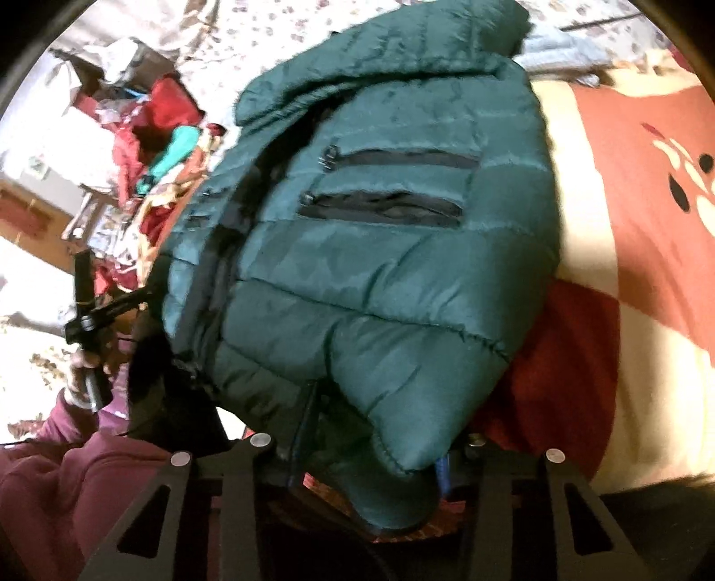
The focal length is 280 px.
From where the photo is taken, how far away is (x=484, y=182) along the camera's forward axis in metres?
0.116

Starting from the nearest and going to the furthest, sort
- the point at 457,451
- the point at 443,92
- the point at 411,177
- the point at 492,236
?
the point at 457,451
the point at 492,236
the point at 411,177
the point at 443,92

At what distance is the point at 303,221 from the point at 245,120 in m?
0.332

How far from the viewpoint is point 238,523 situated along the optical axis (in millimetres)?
44

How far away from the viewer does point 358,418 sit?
11.0cm

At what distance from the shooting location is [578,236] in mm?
110

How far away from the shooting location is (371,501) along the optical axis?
0.285 feet

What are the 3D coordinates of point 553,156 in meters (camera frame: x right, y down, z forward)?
(0.128, -0.106, 0.126)

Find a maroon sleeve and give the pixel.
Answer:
(58, 469)

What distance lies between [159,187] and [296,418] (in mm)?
786

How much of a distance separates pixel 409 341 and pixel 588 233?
0.119 meters

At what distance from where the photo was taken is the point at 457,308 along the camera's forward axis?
3.59 inches

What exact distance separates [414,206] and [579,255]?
9.3cm

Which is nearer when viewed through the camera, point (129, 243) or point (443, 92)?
point (443, 92)

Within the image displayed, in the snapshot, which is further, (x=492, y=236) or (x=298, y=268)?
(x=298, y=268)

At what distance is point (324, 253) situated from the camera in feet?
0.469

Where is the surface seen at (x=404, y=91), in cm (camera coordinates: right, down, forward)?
(4.1, -20.7, 18.9)

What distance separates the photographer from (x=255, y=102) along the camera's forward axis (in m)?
0.314
